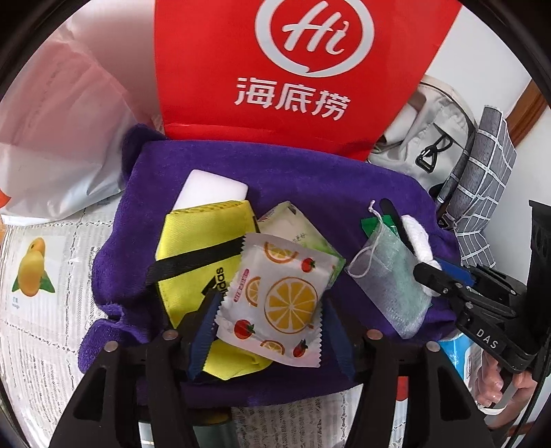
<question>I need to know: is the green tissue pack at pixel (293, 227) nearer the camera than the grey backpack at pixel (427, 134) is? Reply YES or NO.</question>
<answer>YES.</answer>
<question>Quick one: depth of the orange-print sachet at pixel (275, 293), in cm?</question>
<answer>It's 10.4 centimetres away.</answer>
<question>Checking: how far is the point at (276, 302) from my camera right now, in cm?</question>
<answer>Somewhere near 10.4 centimetres.</answer>
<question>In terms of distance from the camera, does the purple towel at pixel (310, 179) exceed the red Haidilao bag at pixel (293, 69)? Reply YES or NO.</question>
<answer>YES.</answer>
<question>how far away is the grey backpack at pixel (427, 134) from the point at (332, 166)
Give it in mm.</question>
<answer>151 millimetres</answer>
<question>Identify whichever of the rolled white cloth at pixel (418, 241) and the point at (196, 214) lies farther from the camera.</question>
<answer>I think the rolled white cloth at pixel (418, 241).</answer>
